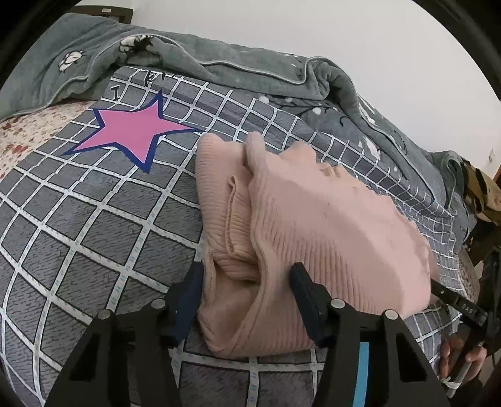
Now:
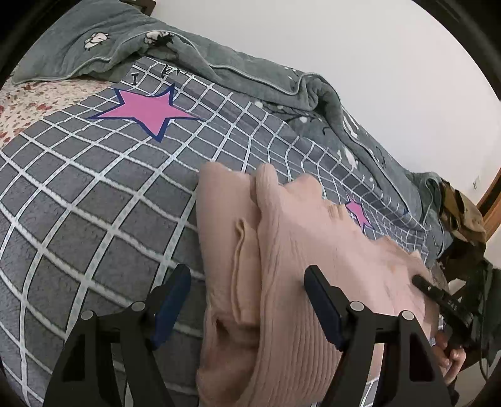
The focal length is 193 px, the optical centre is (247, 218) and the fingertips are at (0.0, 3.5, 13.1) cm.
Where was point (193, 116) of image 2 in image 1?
[188, 127]
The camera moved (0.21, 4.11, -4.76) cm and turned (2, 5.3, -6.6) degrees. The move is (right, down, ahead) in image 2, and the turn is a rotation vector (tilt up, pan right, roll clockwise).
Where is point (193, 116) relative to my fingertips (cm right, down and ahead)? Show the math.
In image 1: (188, 127)
Lens distortion: too large to triangulate
Estimated depth ≈ 27.9 cm
Right of the camera ≈ -9.1 cm
Down from the camera ≈ -16.9 cm
Offset = (right, down, depth) - fingertips = (-9.1, -16.9, 27.9) - (0.0, 3.5, 13.1) = (-9.1, -20.4, 14.8) cm
Is that point where the fingertips would close? no
